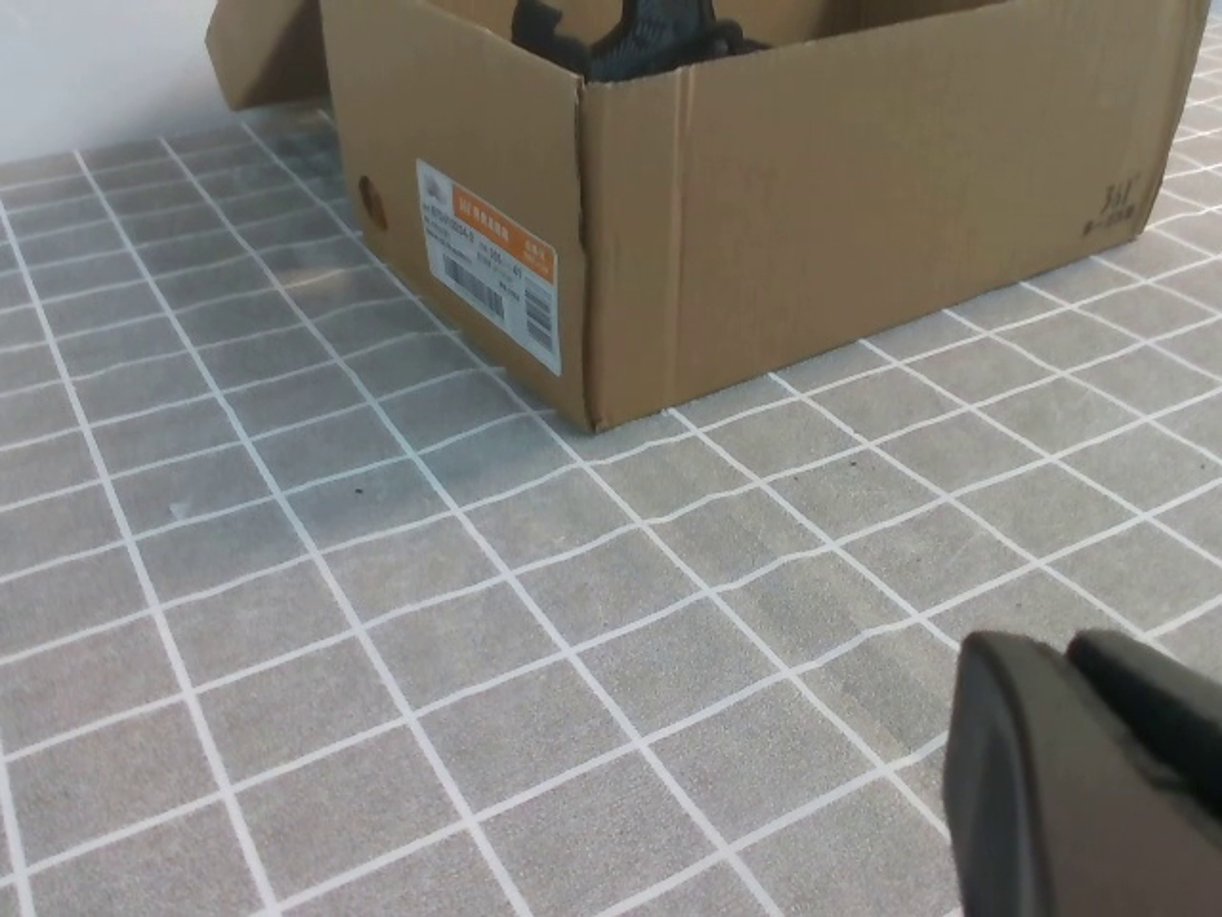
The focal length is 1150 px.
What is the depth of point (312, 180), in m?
0.64
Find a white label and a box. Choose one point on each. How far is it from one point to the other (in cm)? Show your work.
White label: at (503, 268), depth ≈ 43.1 cm
Box: at (652, 243), depth ≈ 38.8 cm
Offset in the image plane ≈ 5.4 cm
Depth offset = 43.1 − 38.8 = 4.3 cm
Distance = √(offset in the image plane² + depth offset²) = √(5.4² + 4.3²) = 6.9 cm
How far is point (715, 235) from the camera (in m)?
0.40
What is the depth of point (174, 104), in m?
0.69
